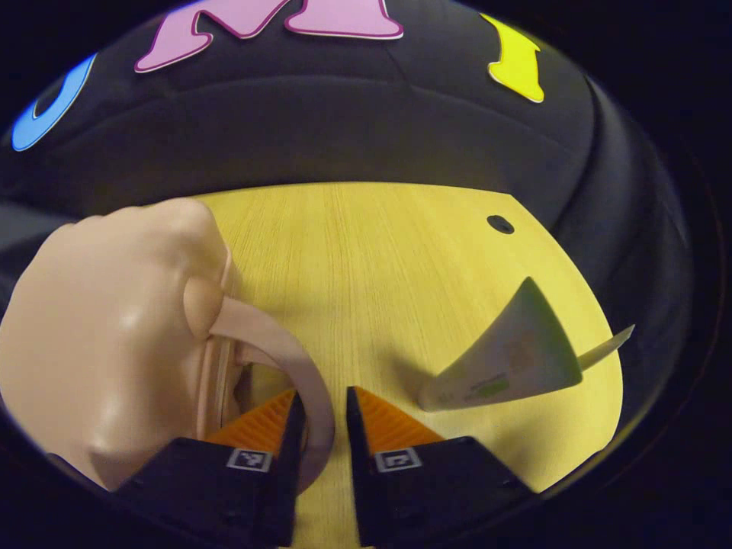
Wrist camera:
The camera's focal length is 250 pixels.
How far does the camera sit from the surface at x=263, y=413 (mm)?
The surface at x=263, y=413 sits about 89 mm away.
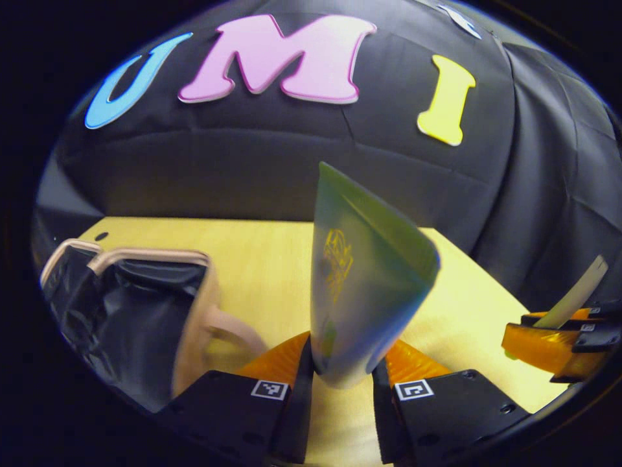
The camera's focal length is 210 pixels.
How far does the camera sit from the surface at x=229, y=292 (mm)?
The surface at x=229, y=292 sits about 303 mm away.
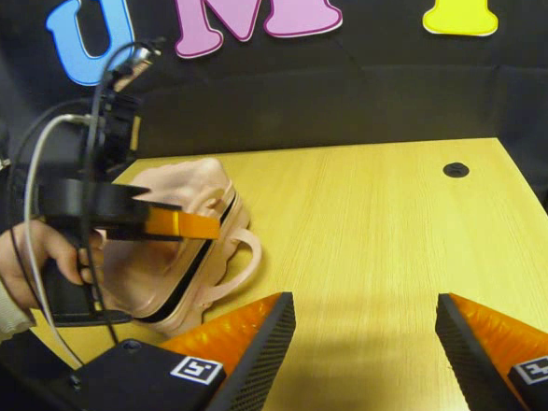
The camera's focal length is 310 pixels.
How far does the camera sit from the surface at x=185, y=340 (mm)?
The surface at x=185, y=340 sits about 107 mm away.
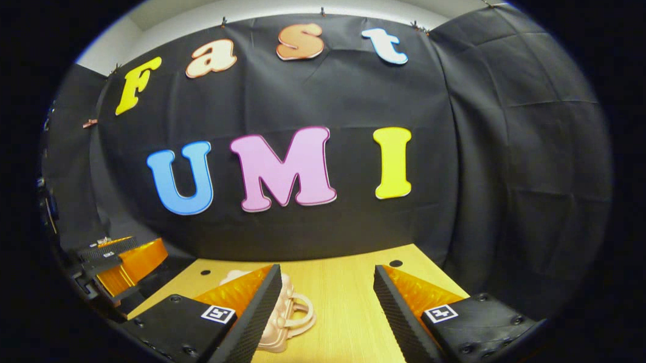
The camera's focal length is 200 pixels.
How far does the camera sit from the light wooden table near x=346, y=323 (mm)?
The light wooden table near x=346, y=323 sits about 408 mm away.
